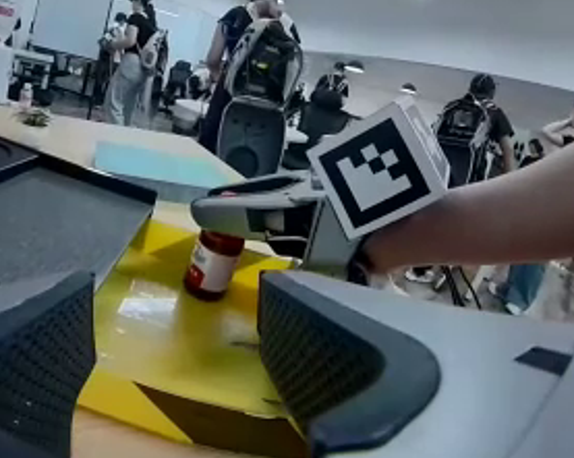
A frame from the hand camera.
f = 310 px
Input: State how much farther from the camera the point at 369,13 is than the point at 463,146.
Output: 2.31 m
Input: Is the camera closer to the point at 463,44 than to the point at 376,197?
Output: no
Input: distance camera the point at 135,247
Output: 0.33 m
Input: Tell me how far into the scene the point at 36,38 sits, measured from the camera.
Output: 2.54 m
Input: distance camera the point at 403,206
Output: 0.20 m
